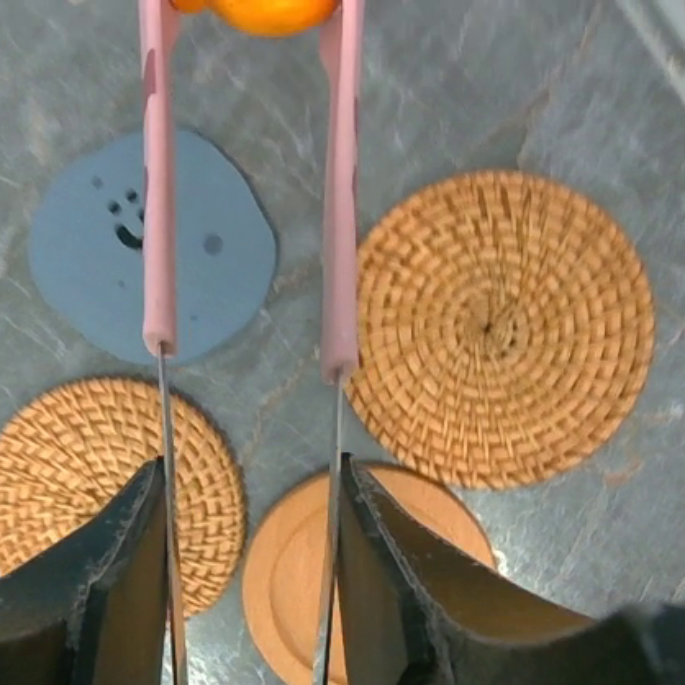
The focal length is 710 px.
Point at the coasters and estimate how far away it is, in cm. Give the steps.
Location: (503, 328)
Opposite edges: (493, 488), (515, 171)
Size in the image = sqrt((515 - 493)^2 + (488 - 171)^2) = 318 px
True size: about 10.8 cm
Depth = focal length * true size / size in the image = 710 * 10.8 / 318 = 24.1 cm
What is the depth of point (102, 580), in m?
0.084
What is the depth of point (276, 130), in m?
0.248
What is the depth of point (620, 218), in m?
0.238
